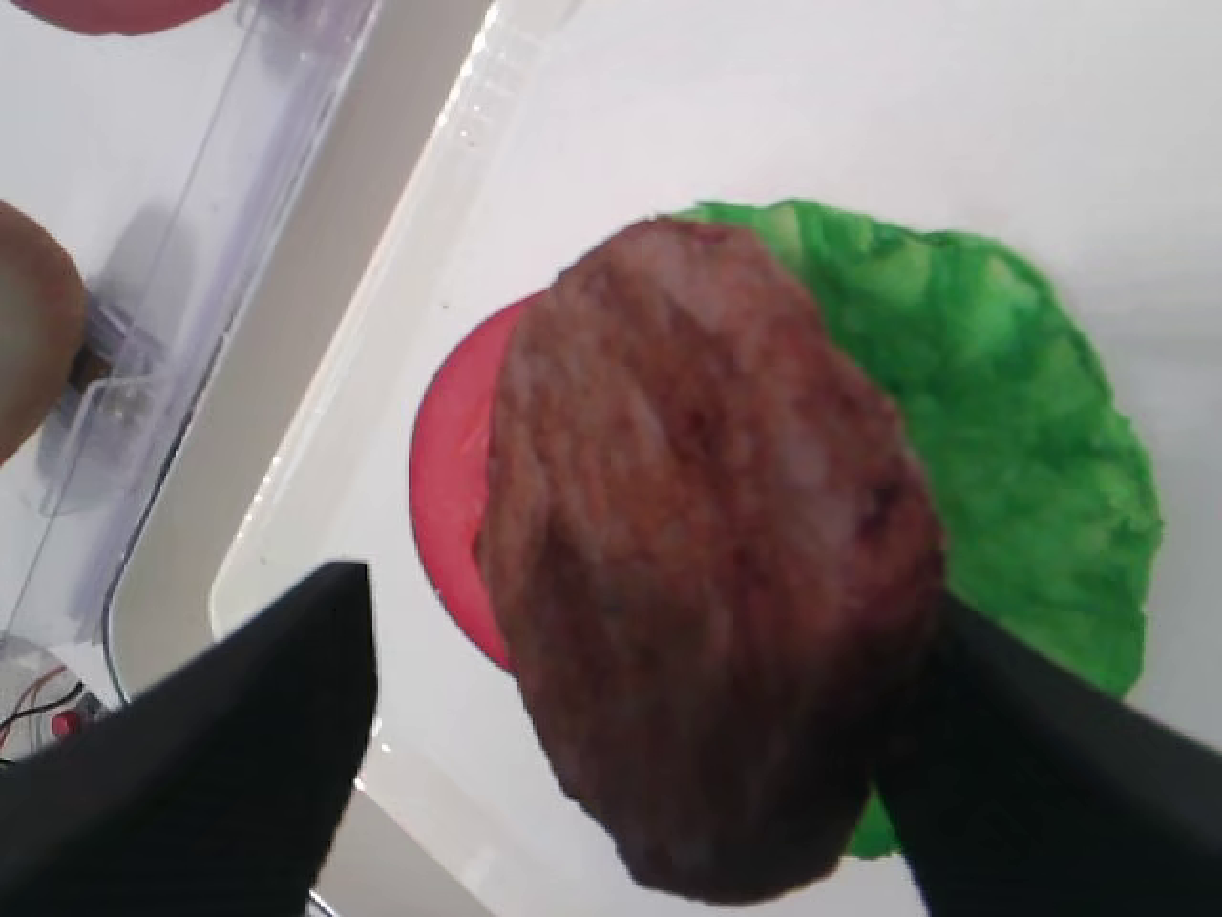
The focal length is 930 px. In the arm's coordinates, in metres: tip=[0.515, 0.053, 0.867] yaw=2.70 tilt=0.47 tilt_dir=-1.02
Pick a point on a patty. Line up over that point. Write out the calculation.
Patty: pixel (716, 575)
Where the gripper would land: (613, 620)
Error right in the image ~ 0.019 m
Error up in the image ~ 0.013 m
Image right, in the arm's axes = (cos(yaw), sin(yaw)) = (cos(2.70), sin(2.70)) = (-0.904, 0.427)
Image up, in the arm's axes = (-sin(yaw), cos(yaw)) = (-0.427, -0.904)
Move = error right * image right + error up * image up = 0.019 * (-0.904, 0.427) + 0.013 * (-0.427, -0.904) = (-0.023, -0.004) m
Target = tip + move = (0.515, 0.053) + (-0.023, -0.004) = (0.492, 0.049) m
Distance to move = sqrt((-0.023)**2 + (-0.004)**2) = 0.023 m
Already lined up (within 0.02 m)? 0.023 >= 0.02, so no
